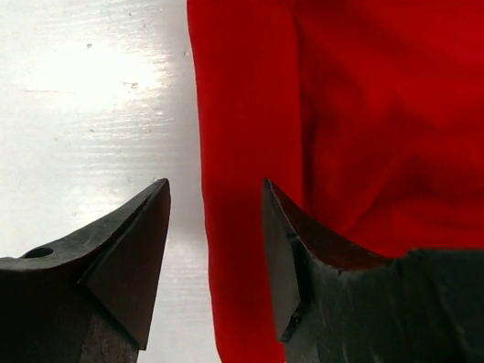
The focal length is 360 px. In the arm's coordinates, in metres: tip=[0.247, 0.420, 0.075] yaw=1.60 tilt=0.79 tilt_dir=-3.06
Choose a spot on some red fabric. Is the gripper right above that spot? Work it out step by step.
Red fabric: at (354, 69)
Where the gripper would land: (218, 182)
Offset right in the picture ≈ 0.070 m
Offset up in the picture ≈ 0.056 m
Picture right, in the arm's axes = (cos(yaw), sin(yaw)) = (cos(1.60), sin(1.60)) = (-0.029, 1.000)
Picture up, in the arm's axes = (-sin(yaw), cos(yaw)) = (-1.000, -0.029)
Move = offset right × picture right + offset up × picture up = 0.070 × (-0.029, 1.000) + 0.056 × (-1.000, -0.029) = (-0.058, 0.068) m
Goal = tip + move = (0.247, 0.420) + (-0.058, 0.068) = (0.189, 0.488) m
Distance to move = √((-0.058)² + 0.068²) = 0.089 m
Lined up (within 0.02 m)? 0.089 ≥ 0.02, so no
